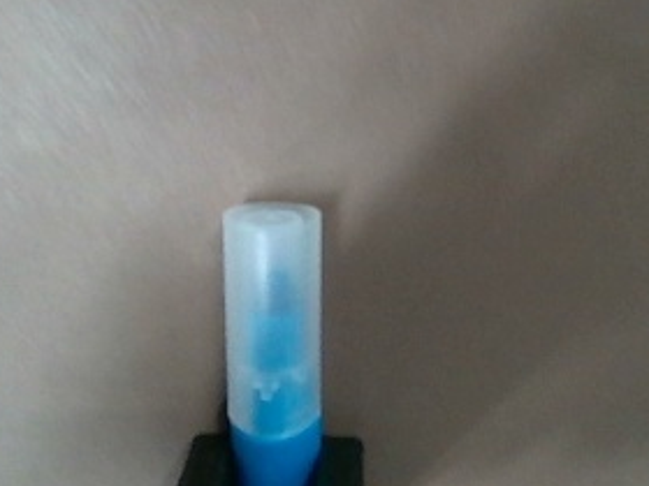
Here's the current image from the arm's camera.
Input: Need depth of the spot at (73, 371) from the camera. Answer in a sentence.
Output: In camera coordinates, the spot at (73, 371) has a depth of 16.1 cm.
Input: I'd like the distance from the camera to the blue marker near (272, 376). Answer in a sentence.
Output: The blue marker near (272, 376) lies at roughly 14.5 cm from the camera.
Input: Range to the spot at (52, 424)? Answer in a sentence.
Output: The spot at (52, 424) appears at a camera distance of 16.4 cm.
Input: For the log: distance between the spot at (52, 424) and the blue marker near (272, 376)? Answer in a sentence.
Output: The vector from the spot at (52, 424) to the blue marker near (272, 376) has a length of 4.6 cm.
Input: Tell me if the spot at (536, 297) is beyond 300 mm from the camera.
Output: No
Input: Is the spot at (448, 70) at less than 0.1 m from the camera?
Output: No
